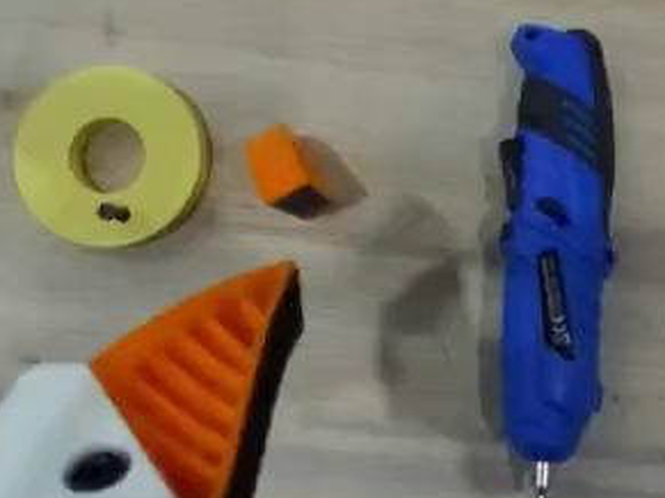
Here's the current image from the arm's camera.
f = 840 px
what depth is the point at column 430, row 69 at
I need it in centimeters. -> 42.2 centimeters
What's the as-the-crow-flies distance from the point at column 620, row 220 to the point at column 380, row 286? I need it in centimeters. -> 12.6 centimeters
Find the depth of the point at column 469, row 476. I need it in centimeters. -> 41.5 centimeters
